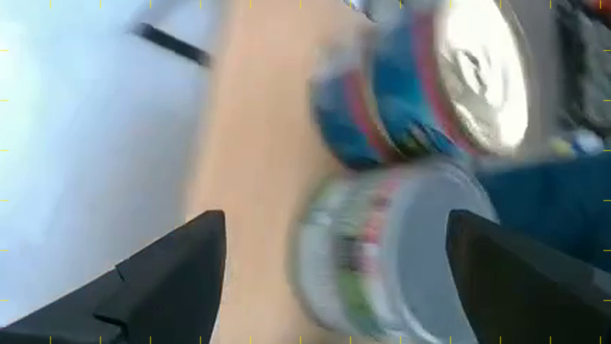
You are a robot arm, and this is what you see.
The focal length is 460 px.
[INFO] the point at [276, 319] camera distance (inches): 8.5
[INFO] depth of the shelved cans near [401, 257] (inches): 7.0
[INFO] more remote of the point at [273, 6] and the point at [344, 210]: point at [273, 6]
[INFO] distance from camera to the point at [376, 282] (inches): 7.2
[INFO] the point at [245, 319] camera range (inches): 8.1
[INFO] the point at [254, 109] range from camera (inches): 8.7
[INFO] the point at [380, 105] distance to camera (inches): 8.3
